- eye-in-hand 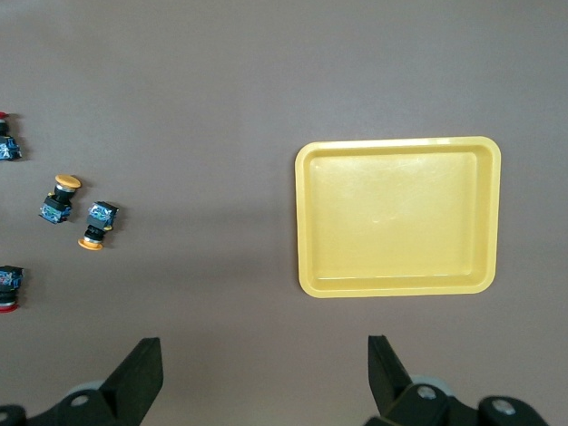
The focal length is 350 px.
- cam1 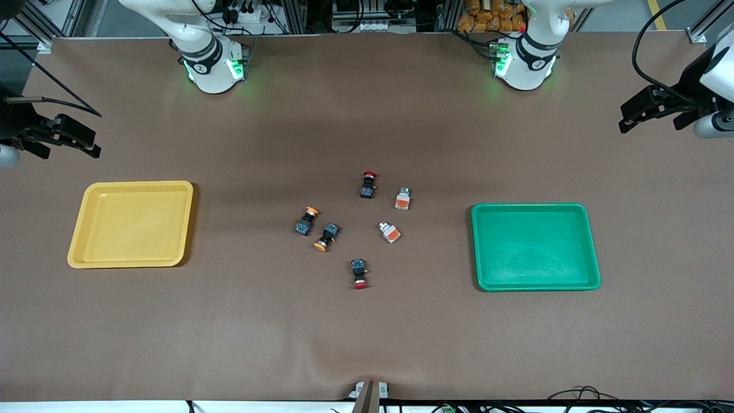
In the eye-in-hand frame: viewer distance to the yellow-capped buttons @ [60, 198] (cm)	59.9
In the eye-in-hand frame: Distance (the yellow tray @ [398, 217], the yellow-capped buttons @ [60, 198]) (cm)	58.0
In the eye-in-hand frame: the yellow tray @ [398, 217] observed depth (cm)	60.4
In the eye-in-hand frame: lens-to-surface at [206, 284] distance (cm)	63.6
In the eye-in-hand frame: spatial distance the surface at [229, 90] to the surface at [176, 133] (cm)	11.6
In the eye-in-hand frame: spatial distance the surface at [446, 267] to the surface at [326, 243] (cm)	21.8
